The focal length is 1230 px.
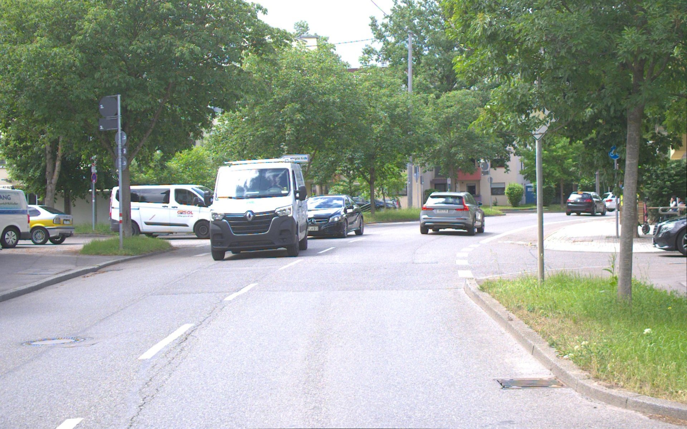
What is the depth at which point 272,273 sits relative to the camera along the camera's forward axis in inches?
892

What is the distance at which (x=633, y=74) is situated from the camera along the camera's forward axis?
42.8 ft

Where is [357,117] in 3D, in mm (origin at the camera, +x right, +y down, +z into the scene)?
(745, -4308, 57115)

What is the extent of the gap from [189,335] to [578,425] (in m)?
6.14

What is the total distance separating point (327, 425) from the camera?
7.94 m

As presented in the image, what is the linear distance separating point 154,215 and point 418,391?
1436 inches

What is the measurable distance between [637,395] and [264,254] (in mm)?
19775

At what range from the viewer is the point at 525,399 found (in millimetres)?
8898

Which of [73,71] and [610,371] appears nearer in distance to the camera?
[610,371]

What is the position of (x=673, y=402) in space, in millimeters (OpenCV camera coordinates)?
(2287, 1313, 8439)

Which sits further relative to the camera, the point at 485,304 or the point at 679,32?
the point at 485,304

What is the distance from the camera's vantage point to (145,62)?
111 ft

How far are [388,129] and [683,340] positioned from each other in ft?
185

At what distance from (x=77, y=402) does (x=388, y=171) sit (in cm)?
6319

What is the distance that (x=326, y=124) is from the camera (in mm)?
57408

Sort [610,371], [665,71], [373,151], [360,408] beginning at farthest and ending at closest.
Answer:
[373,151] → [665,71] → [610,371] → [360,408]

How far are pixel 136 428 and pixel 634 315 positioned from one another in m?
6.27

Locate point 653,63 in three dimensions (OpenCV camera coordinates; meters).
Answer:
(2.88, -1.34, 11.30)

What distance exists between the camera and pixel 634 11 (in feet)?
41.6

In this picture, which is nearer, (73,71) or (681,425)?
(681,425)

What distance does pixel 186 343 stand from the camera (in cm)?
1244

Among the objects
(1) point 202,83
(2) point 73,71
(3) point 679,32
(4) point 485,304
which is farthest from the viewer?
(1) point 202,83

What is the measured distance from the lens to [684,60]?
13.3 meters
